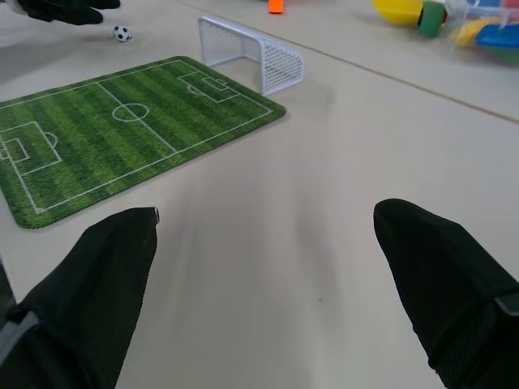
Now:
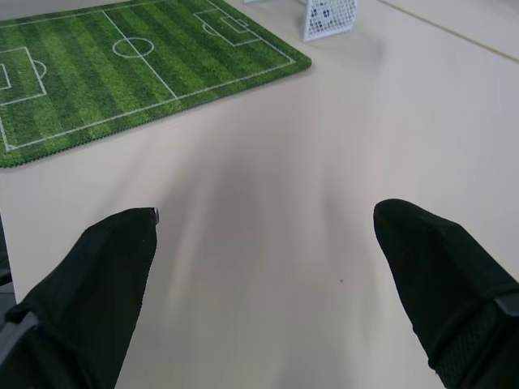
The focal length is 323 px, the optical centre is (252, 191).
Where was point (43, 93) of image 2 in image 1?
[59, 160]
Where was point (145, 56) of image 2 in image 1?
[143, 118]
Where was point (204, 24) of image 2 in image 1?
[189, 86]
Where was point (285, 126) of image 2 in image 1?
[272, 167]
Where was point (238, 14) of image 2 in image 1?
[217, 75]
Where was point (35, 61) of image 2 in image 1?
[46, 133]
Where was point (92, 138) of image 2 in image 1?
[110, 194]
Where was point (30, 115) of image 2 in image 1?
[51, 180]
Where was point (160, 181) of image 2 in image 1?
[176, 224]
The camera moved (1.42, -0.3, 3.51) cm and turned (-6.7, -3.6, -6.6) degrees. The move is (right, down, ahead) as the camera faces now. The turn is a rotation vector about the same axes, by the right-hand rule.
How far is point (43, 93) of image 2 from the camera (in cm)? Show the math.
In image 1: (59, 160)
Lens distortion: small
Corrected for the turn = (59, 160) rotated by (6.7, 3.6, 6.6) degrees = (89, 102)
Parallax in x = 89 - 43 = 46 px
Pixels from centre = 89 - 252 = -163 px
Depth = (focal length * move right - pixels from centre * move ahead) / parallax = (323 * 1.42 - (-163) * 3.51) / 46 = (458.66 - (-572.13)) / 46 = 1030.79 / 46 = 22.4 cm
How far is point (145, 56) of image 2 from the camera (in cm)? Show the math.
In image 1: (143, 118)
Lens distortion: small
Corrected for the turn = (143, 118) rotated by (6.7, 3.6, 6.6) degrees = (173, 68)
Parallax in x = 173 - 145 = 28 px
Pixels from centre = 173 - 252 = -79 px
Depth = (focal length * move right - pixels from centre * move ahead) / parallax = (323 * 1.42 - (-79) * 3.51) / 28 = (458.66 - (-277.29)) / 28 = 735.95 / 28 = 26.3 cm
